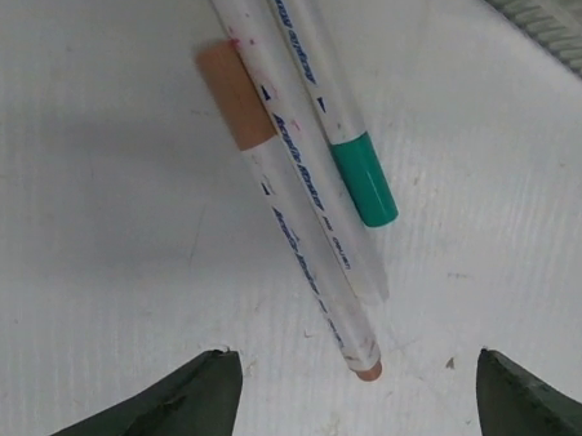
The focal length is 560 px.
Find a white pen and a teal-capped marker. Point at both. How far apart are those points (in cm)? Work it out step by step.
White pen: at (260, 145), depth ≈ 17.6 cm
Teal-capped marker: at (294, 7), depth ≈ 16.6 cm
Gap in the image plane ≈ 4.1 cm
Depth gap = 17.6 − 16.6 = 1.0 cm
Straight-line distance = √(gap in the image plane² + depth gap²) = √(4.1² + 1.0²) = 4.2 cm
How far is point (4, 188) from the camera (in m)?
0.168
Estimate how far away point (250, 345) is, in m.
0.201
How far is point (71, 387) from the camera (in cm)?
19.3
